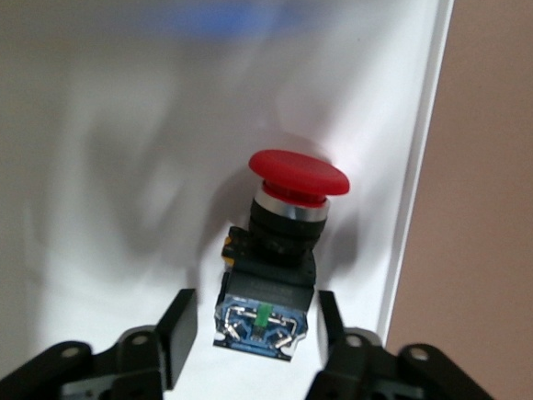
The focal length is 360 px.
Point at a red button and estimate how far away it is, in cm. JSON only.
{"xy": [294, 175], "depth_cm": 15.3}
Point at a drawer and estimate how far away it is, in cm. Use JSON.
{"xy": [125, 142], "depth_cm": 17.3}
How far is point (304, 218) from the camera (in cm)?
15.5
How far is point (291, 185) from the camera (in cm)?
15.4
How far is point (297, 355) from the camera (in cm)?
19.6
